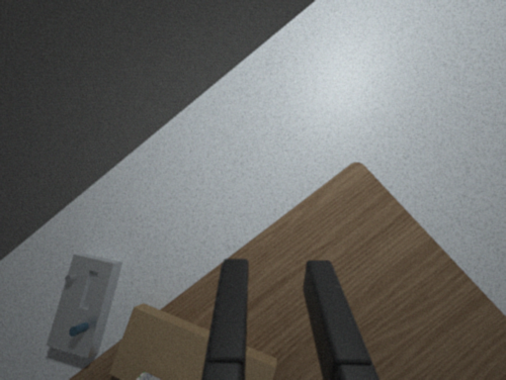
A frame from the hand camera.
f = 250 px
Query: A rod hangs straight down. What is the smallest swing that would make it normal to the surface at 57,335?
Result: 0°
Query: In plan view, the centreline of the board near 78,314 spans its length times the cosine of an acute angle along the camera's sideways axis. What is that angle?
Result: 80°
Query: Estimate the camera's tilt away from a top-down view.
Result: 14°
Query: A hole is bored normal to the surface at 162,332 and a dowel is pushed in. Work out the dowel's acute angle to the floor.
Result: 90°
